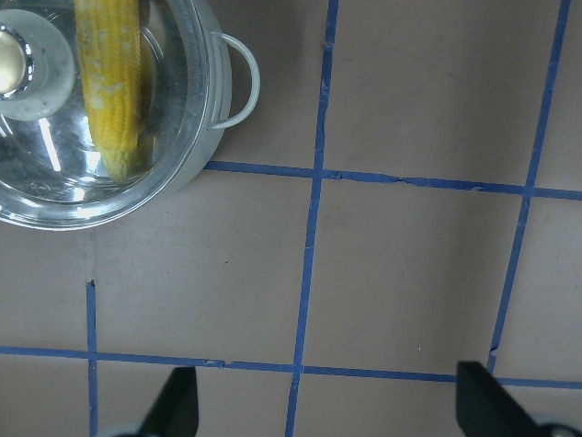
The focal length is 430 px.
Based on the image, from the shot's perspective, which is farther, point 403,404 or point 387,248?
point 403,404

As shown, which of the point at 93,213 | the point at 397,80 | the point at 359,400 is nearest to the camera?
the point at 93,213

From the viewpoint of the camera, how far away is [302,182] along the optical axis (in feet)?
1.53

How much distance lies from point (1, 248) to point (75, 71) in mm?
299

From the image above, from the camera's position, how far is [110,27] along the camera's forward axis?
1.121 ft

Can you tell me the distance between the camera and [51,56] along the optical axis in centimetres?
27.5

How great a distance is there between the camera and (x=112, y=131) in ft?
1.20

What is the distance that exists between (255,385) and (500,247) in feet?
1.09

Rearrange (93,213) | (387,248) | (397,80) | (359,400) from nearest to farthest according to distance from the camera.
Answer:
(93,213) < (397,80) < (387,248) < (359,400)

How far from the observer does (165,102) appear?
0.40m

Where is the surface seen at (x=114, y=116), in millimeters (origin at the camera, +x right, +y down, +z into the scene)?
(-149, -86, 361)

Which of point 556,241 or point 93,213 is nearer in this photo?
point 93,213

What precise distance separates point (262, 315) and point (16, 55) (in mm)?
350

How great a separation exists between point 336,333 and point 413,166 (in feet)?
0.70

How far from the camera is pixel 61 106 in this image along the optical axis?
0.934 ft

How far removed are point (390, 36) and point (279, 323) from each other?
336mm

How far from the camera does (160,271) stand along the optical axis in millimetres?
488

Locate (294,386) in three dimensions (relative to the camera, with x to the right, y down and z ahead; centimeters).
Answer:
(0.4, 20.6, 52.2)

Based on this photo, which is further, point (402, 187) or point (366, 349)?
point (366, 349)

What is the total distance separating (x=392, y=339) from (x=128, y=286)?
31.5cm

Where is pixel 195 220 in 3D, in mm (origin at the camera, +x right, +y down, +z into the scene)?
(-106, 2, 475)

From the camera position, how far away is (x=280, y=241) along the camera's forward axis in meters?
0.48

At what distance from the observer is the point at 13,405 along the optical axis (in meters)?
0.52
